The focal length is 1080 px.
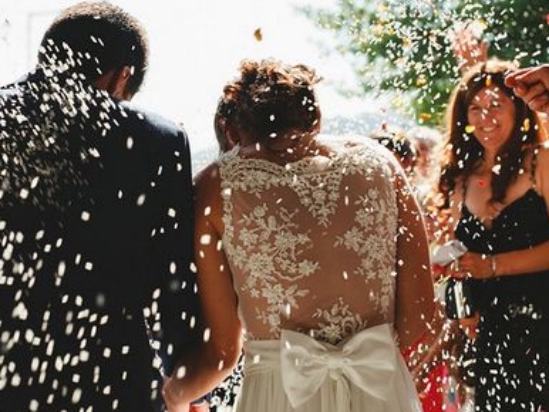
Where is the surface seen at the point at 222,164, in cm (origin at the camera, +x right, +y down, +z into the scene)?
(-15, -12, 313)

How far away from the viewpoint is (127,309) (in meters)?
2.59

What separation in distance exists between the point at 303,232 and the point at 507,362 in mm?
1540

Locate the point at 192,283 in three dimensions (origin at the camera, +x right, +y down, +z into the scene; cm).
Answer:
(-23, 21, 299)

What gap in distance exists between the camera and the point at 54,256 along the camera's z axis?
2.51 meters

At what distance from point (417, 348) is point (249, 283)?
1.60 metres

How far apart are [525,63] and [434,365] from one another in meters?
12.2

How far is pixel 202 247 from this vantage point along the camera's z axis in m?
3.11

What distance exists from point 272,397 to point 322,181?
0.65 metres

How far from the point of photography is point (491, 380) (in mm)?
4294

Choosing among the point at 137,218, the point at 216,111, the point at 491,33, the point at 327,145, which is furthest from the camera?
the point at 491,33

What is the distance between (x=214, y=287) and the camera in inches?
123

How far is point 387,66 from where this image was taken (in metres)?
18.3

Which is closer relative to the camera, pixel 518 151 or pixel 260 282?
pixel 260 282

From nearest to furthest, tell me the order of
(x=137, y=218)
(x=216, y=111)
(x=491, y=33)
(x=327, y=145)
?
(x=137, y=218), (x=327, y=145), (x=216, y=111), (x=491, y=33)

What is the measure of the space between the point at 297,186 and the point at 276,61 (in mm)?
374

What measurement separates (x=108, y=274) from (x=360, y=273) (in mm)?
838

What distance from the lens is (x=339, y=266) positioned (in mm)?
3087

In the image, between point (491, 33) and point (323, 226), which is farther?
point (491, 33)

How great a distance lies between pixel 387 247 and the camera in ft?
10.3

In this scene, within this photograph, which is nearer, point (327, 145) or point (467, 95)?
point (327, 145)

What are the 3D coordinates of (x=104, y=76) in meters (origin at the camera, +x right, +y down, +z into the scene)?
(-0.43, -0.33, 2.67)

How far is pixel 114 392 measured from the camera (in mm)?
2537
